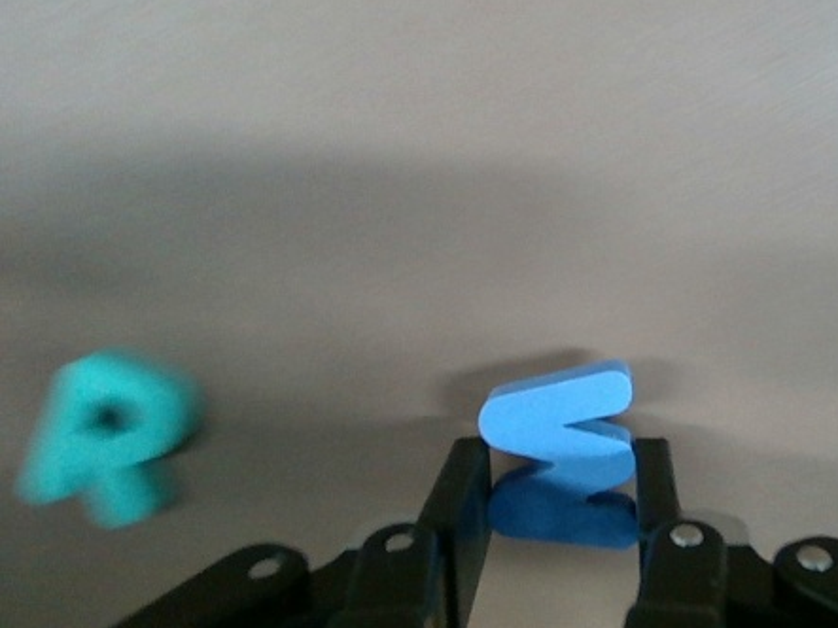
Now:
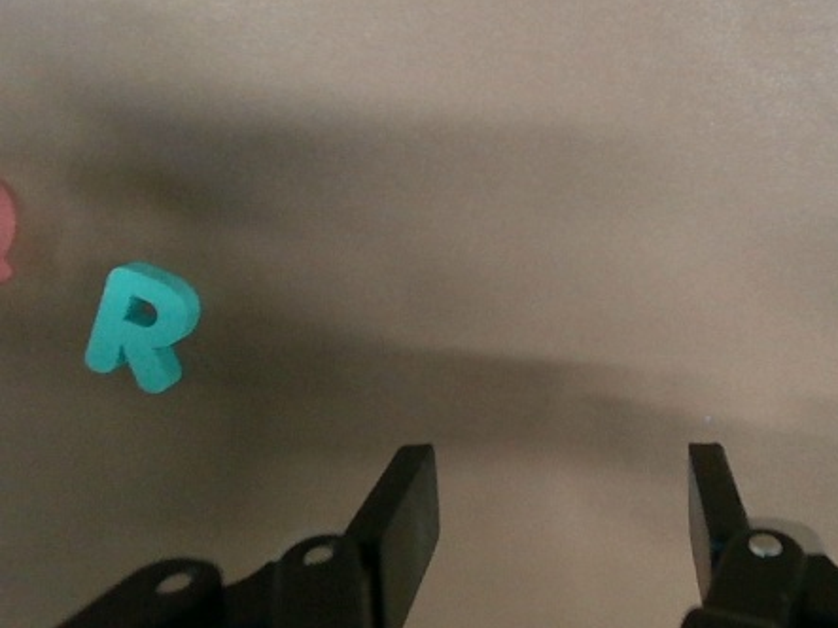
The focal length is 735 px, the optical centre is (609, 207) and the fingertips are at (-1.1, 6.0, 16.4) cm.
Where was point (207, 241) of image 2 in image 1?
[171, 320]
